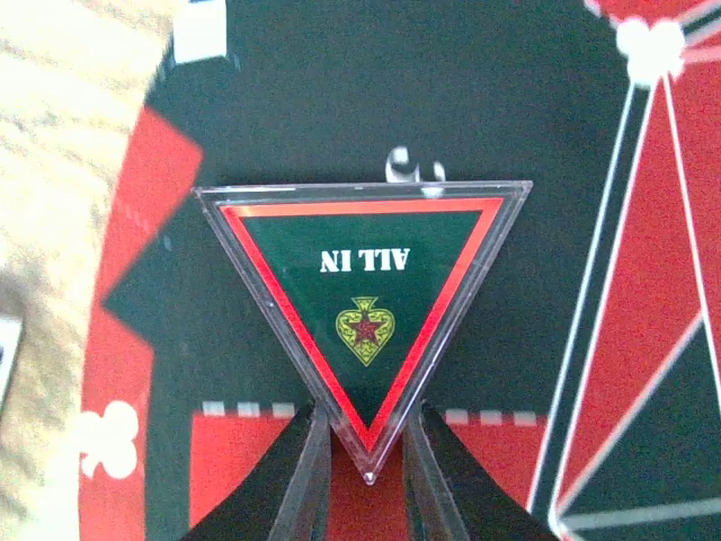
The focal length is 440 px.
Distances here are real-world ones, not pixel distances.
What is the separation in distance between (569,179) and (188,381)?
3.81 inches

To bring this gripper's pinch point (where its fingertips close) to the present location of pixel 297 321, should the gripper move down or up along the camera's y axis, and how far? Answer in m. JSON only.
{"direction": "up", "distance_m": 0.024}

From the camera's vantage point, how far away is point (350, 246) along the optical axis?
0.092m

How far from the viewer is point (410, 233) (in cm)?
9.3

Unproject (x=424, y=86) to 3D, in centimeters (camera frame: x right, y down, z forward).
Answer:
(1.5, -4.2, 10.1)

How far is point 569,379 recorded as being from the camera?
9.8 centimetres

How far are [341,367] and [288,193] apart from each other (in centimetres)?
3.9

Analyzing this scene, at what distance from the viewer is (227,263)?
97mm

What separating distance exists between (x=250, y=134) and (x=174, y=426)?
0.067 meters

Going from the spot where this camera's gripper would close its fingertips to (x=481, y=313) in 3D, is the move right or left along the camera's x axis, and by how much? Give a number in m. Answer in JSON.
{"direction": "right", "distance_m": 0.026}

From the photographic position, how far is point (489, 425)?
0.317 feet

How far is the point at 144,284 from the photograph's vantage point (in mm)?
97

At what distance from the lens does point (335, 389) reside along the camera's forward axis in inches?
3.63

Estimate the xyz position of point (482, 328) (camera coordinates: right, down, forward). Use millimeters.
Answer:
(28, 13, 98)

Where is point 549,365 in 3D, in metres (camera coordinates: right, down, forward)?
(0.043, 0.021, 0.098)

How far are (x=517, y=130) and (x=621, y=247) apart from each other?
36mm

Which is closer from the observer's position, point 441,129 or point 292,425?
point 292,425

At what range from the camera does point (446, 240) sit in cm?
9.3

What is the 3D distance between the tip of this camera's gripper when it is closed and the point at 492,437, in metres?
0.028

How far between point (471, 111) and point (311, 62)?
38mm

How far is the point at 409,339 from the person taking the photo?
0.303 ft

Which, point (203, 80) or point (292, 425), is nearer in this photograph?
point (292, 425)

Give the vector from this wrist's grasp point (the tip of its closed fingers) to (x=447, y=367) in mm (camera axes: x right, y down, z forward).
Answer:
(18, -13, 2)

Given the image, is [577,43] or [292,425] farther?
[577,43]

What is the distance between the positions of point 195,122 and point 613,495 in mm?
126
